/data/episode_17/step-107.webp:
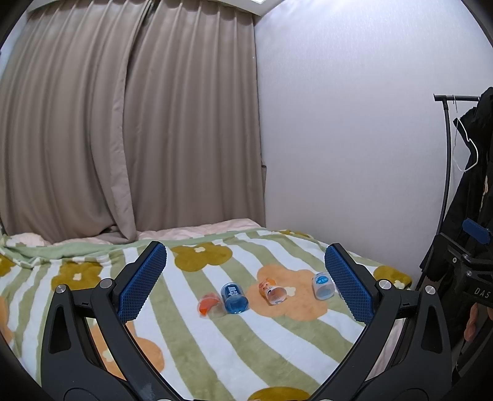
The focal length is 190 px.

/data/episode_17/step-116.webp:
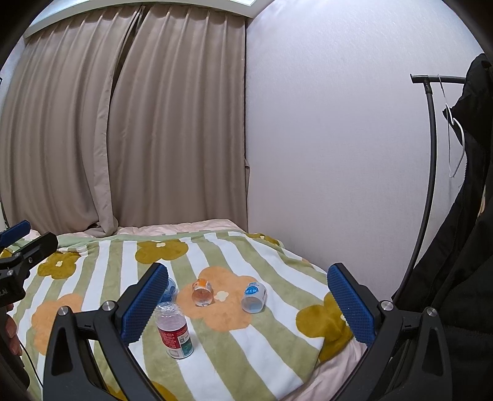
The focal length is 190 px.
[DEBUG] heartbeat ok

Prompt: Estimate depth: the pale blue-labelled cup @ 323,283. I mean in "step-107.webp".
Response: Approx. 18.2 inches.

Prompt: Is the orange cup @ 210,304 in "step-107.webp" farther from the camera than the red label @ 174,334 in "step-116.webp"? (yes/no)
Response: Yes.

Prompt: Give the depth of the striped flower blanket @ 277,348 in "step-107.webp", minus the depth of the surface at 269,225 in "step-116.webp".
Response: -32.3 inches.

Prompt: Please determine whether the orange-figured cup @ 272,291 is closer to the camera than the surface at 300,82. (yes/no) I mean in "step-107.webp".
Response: Yes.

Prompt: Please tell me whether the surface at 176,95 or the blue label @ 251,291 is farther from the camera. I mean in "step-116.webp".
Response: The surface at 176,95.

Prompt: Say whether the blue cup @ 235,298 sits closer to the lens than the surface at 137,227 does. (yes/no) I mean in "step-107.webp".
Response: Yes.

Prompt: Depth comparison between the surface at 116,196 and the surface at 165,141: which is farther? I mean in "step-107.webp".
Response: The surface at 165,141.

